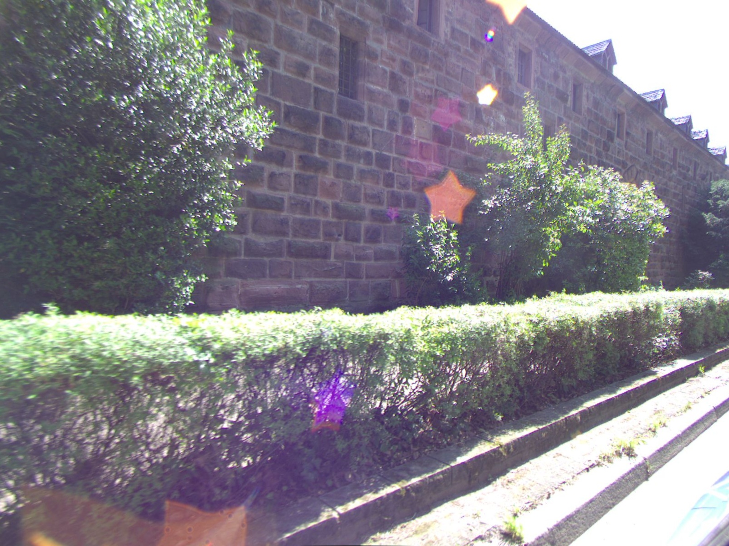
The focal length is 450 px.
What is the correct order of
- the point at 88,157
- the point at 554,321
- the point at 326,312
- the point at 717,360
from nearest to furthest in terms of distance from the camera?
the point at 554,321
the point at 88,157
the point at 717,360
the point at 326,312

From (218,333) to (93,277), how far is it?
9.14 ft

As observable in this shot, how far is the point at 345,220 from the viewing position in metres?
9.35

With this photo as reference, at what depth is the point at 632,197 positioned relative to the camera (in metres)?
14.6

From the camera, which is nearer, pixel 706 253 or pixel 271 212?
pixel 271 212

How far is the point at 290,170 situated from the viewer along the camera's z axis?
333 inches

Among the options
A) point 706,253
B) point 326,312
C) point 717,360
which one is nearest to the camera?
point 717,360

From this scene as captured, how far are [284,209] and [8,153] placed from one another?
4.47 metres

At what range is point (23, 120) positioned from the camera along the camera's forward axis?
4379mm

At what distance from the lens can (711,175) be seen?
29480 millimetres

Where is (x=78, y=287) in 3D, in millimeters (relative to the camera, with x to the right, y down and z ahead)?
(-3152, 154, 4933)

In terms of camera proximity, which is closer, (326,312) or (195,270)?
(195,270)

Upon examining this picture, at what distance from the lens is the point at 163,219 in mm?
6309

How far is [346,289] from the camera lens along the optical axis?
9393 millimetres

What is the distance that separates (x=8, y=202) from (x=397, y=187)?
289 inches

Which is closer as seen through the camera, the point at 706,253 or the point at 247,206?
the point at 247,206

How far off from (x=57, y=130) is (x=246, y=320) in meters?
3.96

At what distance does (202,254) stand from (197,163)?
1.91 meters

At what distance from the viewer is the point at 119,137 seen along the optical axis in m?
4.85

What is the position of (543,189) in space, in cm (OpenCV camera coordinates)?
(402, -181, 1021)

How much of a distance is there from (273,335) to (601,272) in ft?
36.0

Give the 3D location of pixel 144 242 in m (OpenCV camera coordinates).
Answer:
(-2.49, -0.33, 5.06)

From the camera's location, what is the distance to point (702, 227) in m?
26.4
